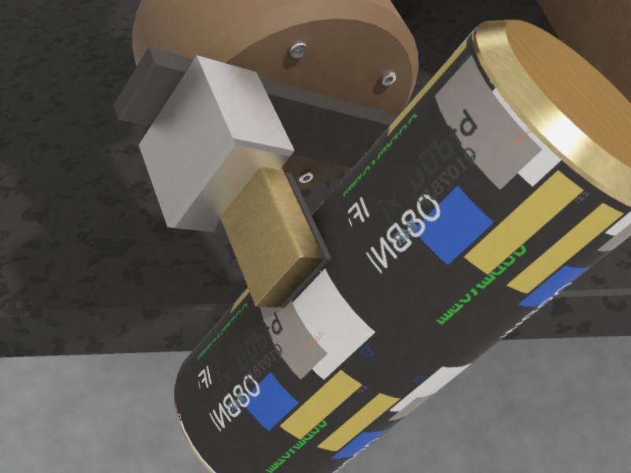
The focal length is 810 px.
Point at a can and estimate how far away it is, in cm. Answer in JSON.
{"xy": [422, 258], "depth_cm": 16.4}
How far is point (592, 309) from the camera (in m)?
0.360
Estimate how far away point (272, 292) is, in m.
0.180
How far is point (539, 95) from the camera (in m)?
0.147
